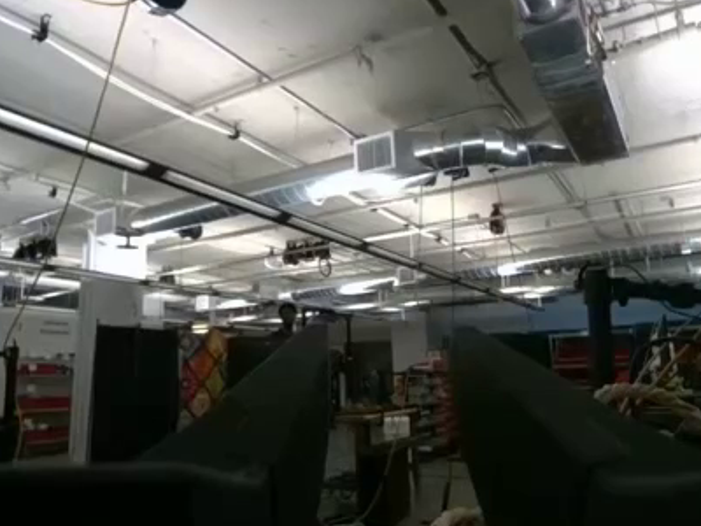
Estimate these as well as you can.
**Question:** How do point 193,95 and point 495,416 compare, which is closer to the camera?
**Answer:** point 495,416

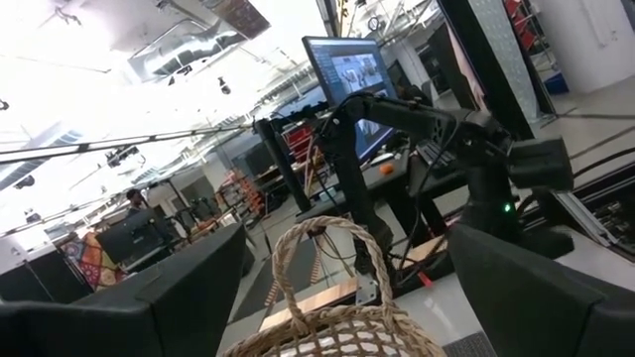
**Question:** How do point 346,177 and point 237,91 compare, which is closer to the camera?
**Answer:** point 346,177

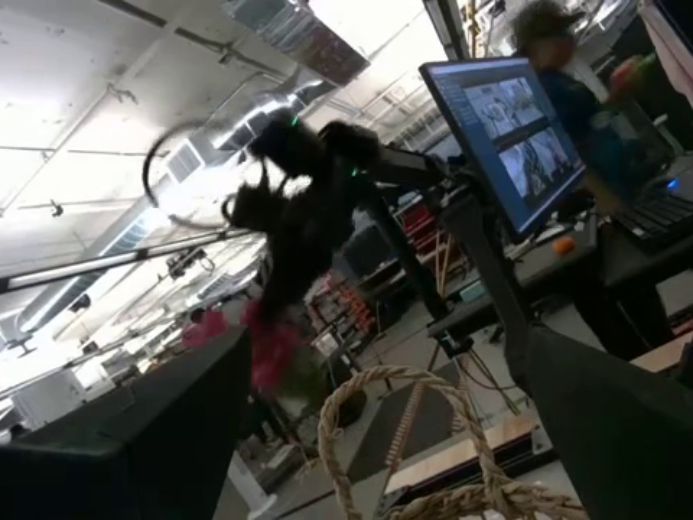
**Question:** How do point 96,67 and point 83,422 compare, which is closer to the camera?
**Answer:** point 83,422

